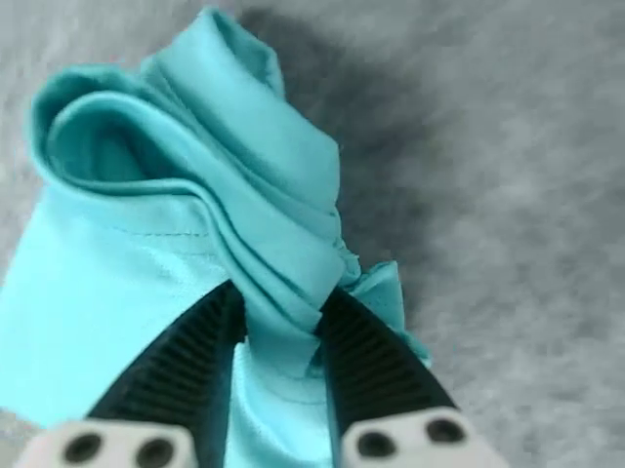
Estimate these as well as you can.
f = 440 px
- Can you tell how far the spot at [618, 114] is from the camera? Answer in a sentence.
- The scene depth at the spot at [618, 114] is 0.118 m.
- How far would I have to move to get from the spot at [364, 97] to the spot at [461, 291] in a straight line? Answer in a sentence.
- The straight-line distance between the spot at [364, 97] and the spot at [461, 291] is 0.070 m.
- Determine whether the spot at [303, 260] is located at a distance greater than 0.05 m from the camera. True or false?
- true
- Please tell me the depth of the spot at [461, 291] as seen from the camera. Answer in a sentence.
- From the lens, the spot at [461, 291] is about 0.146 m away.
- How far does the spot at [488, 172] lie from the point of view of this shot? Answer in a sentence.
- Along the camera's viewing axis, the spot at [488, 172] is 0.131 m out.
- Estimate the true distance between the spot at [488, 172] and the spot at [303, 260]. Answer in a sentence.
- In the real scene, the spot at [488, 172] and the spot at [303, 260] are separated by 0.061 m, point to point.
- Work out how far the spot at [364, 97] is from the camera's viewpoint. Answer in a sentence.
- By my estimate, the spot at [364, 97] is 0.133 m from the camera.
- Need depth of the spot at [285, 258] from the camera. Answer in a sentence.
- The spot at [285, 258] is at a depth of 0.117 m.
